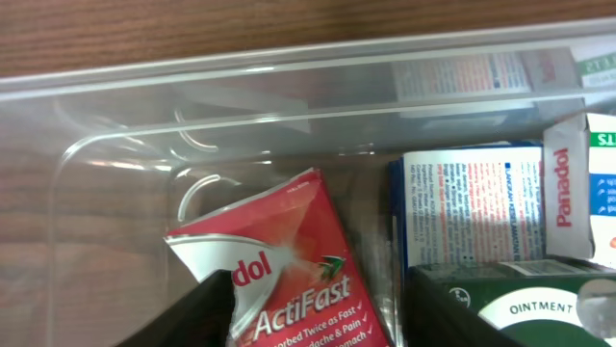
Is it a move to the right to line the TCP up with the red Panadol ActiFast packet at [270, 237]? (Y/N)
N
After a 1cm push forward along its pointing axis, is the end effector still shy of the red Panadol ActiFast packet at [270, 237]? (Y/N)
Y
